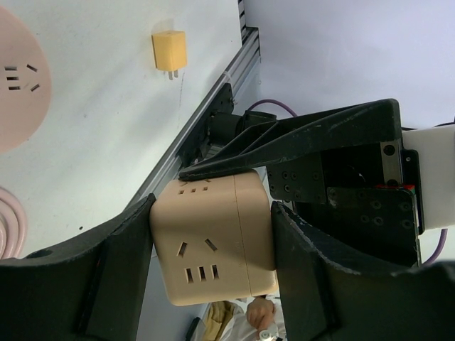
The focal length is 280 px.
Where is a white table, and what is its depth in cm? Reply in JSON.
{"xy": [93, 142], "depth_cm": 29.8}
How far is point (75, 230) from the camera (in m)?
0.303
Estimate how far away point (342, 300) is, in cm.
6.2
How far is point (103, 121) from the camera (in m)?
0.304
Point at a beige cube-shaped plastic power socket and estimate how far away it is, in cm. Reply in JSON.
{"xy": [214, 249], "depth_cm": 13.0}
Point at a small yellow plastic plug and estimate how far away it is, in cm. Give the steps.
Position in the image: (169, 52)
Opposite edges: (168, 30), (172, 79)
Apparent span = √((172 − 168)² + (79 − 30)²) = 49 px
Physical span ≈ 6.1 cm
Depth = focal length × physical span ÷ apparent span = 280 × 6.1 ÷ 49 = 34.9 cm
